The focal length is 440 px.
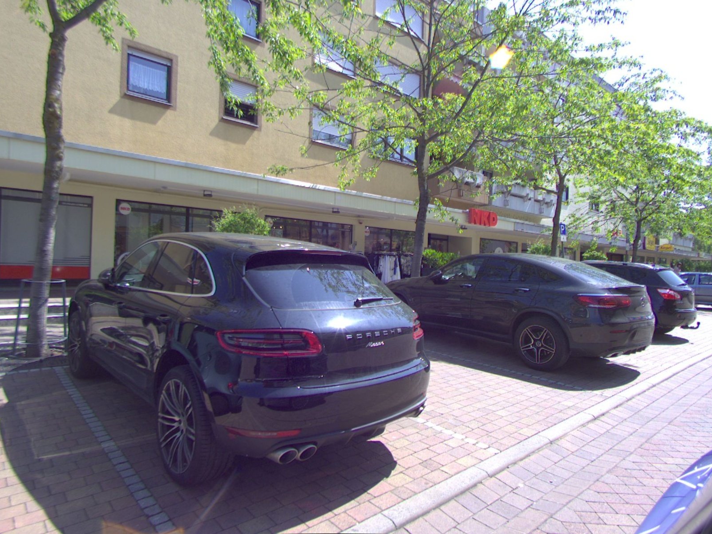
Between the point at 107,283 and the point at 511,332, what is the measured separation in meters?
5.43

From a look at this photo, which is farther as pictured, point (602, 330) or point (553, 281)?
point (553, 281)

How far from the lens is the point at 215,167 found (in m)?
13.2

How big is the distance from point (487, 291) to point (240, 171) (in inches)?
368

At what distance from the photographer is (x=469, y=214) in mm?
18291

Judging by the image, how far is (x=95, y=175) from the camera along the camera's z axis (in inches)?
399

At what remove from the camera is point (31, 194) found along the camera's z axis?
10.2 meters

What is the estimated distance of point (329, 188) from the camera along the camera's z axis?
44.1ft

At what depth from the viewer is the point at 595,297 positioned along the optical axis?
5989 mm

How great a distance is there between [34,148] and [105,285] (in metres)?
6.21

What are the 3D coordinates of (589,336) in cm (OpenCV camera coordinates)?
(306, 88, 597)

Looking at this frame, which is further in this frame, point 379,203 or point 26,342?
point 379,203

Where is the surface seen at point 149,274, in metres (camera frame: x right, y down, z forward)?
(-1.79, 0.06, 3.75)

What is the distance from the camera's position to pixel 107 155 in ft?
30.7

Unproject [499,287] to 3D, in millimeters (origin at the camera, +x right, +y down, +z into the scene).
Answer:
(2206, 306, 6948)

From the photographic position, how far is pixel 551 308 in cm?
621

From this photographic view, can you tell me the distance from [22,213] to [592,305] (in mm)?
11908

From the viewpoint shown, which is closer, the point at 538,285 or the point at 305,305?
the point at 305,305

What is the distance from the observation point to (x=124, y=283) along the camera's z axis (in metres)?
4.16

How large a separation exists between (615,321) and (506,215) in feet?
63.4

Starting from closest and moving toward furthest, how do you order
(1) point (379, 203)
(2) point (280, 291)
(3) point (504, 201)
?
(2) point (280, 291)
(1) point (379, 203)
(3) point (504, 201)

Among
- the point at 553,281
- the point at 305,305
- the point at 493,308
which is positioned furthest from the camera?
the point at 493,308

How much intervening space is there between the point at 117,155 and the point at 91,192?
216 centimetres
